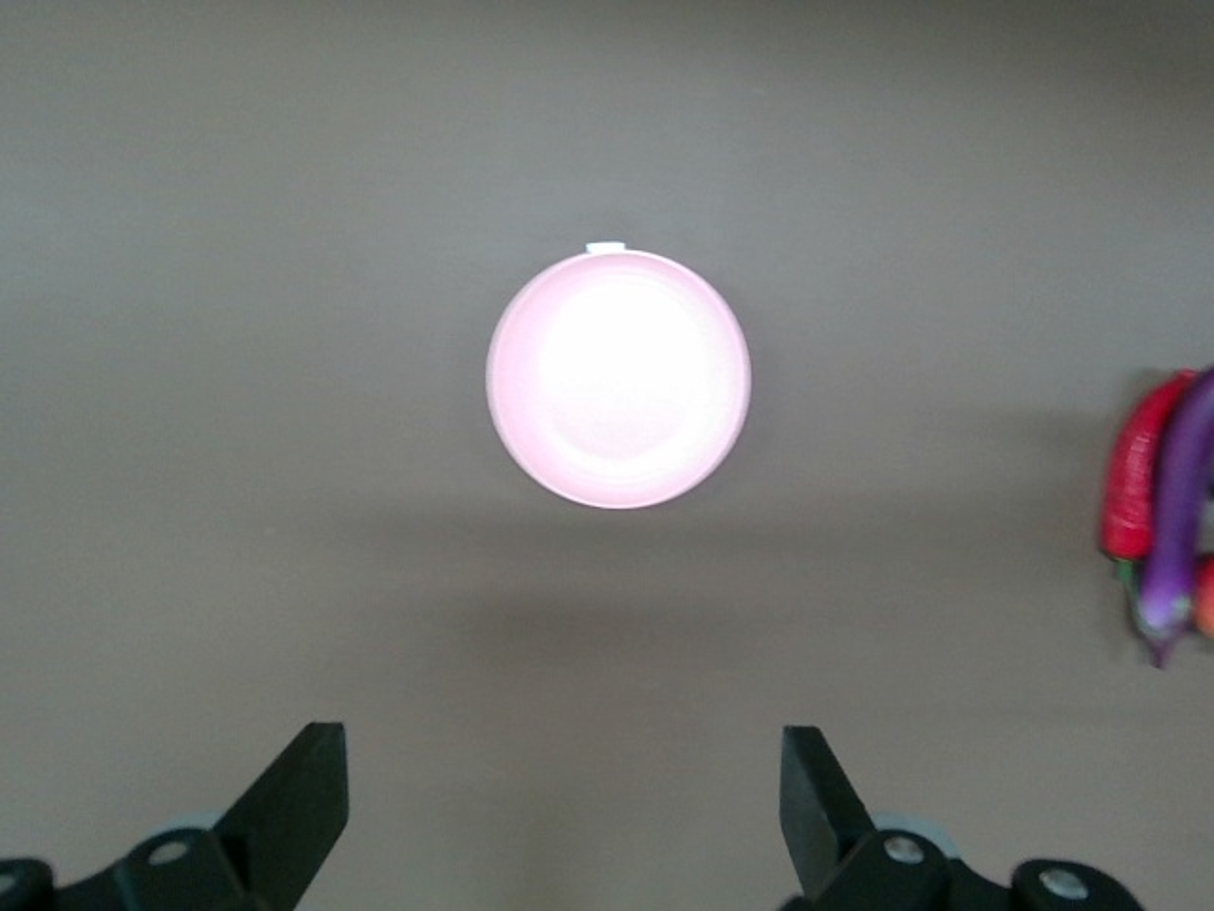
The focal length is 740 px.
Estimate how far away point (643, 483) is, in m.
0.584
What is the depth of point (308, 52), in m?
0.545
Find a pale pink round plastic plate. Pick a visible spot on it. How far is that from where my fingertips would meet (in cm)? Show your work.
Where the fingertips would meet: at (566, 741), depth ≈ 16.4 cm
Pale pink round plastic plate: at (619, 380), depth ≈ 58.1 cm
Ahead = object depth - fingertip depth = 58.1 - 16.4 = 41.7 cm
Right of the fingertips ≈ 1.5 cm
Down from the fingertips ≈ -12.8 cm
Total distance = sqrt(ahead^2 + right^2 + down^2) = sqrt(41.7^2 + 1.5^2 + (-12.8)^2) = 43.6 cm
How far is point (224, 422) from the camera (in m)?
0.586
